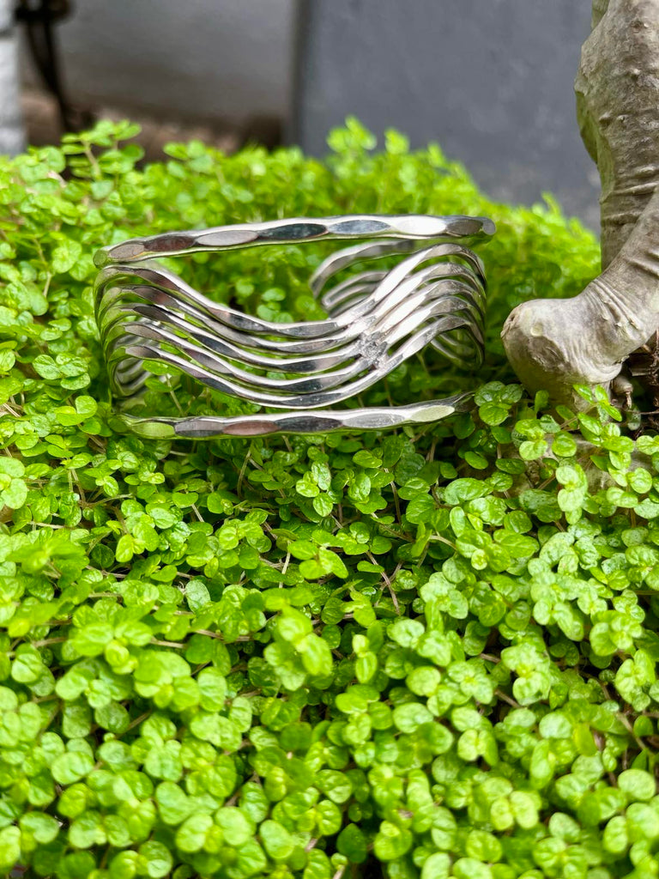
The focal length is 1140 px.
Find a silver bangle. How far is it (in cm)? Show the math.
Location: (294, 348)
Endpoints: (105, 348), (484, 302)
Apparent size = √((484 - 105)² + (348 - 302)²) = 382 px
Real size ≈ 6.0 cm
Distance from the camera = focal length × real size / apparent size = 1140 × 6.0 / 382 = 17.9 cm
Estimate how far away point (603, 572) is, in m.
0.169
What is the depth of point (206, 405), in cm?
19.4
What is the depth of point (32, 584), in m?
0.164
